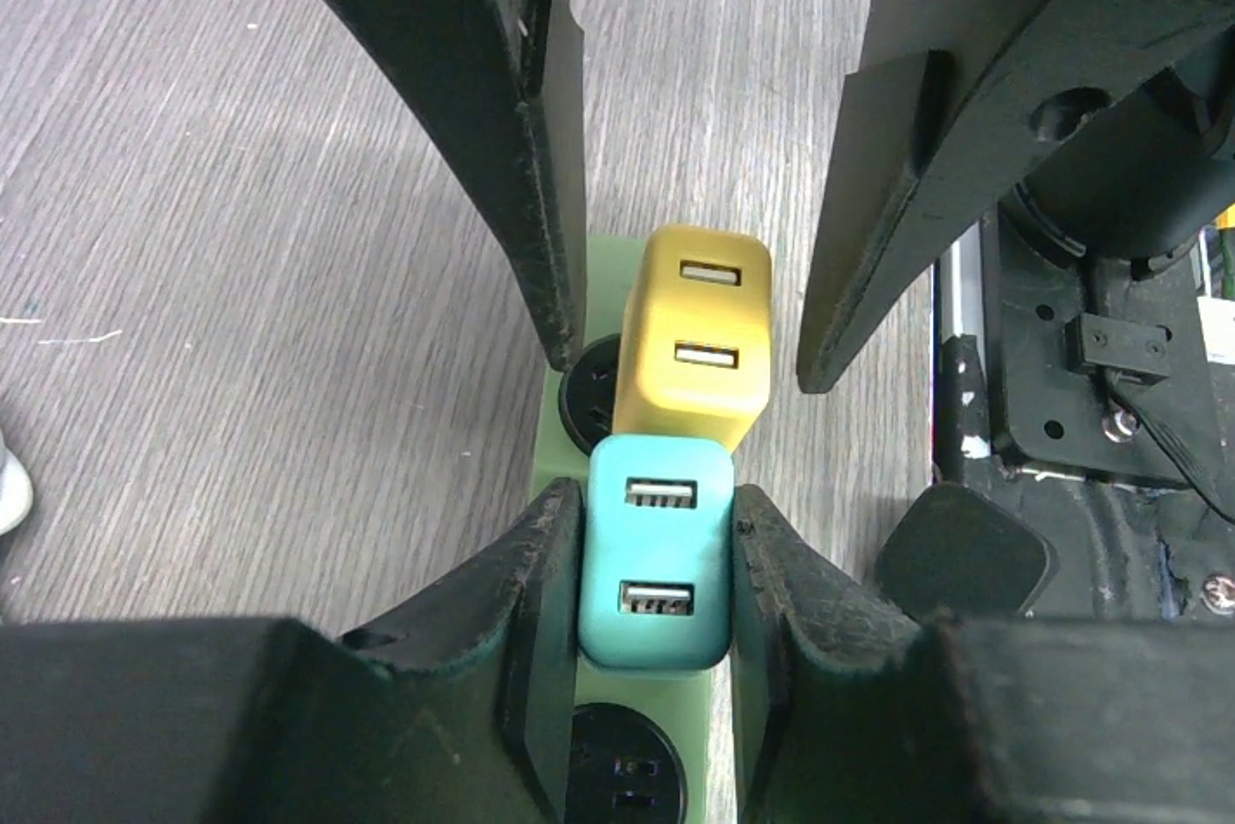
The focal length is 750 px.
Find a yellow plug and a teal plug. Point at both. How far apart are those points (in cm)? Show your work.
Yellow plug: at (696, 320), depth ~ 13.9 cm
Teal plug: at (659, 486), depth ~ 13.0 cm
Gap in the image plane ~ 3.1 cm
Depth gap = 13.9 - 13.0 = 0.9 cm
Distance = sqrt(gap in the image plane**2 + depth gap**2) = sqrt(3.1**2 + 0.9**2) = 3.2 cm
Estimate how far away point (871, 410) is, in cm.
22.7
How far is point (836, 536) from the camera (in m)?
0.211
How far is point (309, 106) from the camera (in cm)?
24.2
